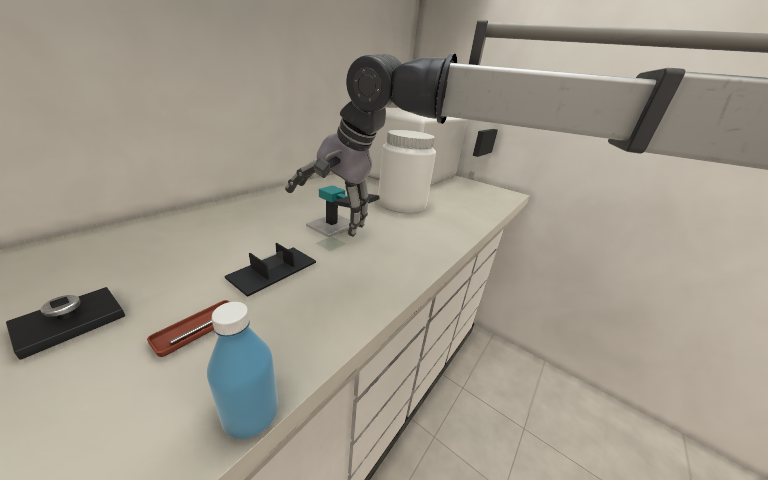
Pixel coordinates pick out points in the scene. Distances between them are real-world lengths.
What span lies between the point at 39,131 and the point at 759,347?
7.622ft

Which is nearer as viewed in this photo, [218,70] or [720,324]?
[218,70]

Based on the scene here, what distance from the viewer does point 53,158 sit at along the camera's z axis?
2.160 ft

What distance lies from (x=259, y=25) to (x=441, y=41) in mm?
910

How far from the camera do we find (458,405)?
136.8 cm

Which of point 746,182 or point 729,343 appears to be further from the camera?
point 729,343

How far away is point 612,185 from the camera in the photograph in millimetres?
1204

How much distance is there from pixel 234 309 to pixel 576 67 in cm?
146.8

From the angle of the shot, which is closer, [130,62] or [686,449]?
[130,62]

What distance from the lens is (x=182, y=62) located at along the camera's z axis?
0.780 meters

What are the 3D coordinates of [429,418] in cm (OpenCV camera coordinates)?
(20.6, 80.7, 130.1)

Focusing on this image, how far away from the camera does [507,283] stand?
1.633 metres

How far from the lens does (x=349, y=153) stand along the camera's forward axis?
460 millimetres

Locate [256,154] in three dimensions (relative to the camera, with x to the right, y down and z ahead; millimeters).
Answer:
(-460, -309, 1039)

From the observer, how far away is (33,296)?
1.741 ft

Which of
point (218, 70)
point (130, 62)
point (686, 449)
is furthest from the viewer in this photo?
point (686, 449)

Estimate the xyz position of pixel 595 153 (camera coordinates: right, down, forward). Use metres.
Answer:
(0.884, -0.361, 1.203)

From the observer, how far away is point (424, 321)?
908 mm

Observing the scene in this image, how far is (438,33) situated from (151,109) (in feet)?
4.234

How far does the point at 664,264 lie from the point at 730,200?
0.302 meters

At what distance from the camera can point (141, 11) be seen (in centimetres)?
68.5

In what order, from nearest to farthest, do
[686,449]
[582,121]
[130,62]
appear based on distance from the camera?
[582,121] → [130,62] → [686,449]

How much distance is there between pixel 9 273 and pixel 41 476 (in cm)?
50.2
